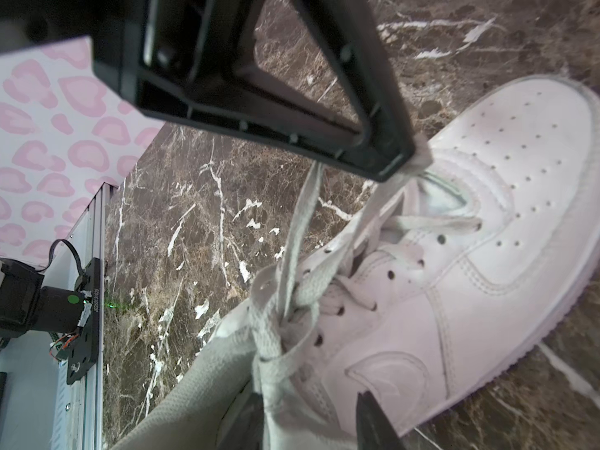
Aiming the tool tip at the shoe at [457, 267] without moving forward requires 0.063 m right and 0.029 m up.
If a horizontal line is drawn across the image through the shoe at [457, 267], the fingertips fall below it.
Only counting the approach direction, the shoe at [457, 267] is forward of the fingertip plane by 0.038 m.
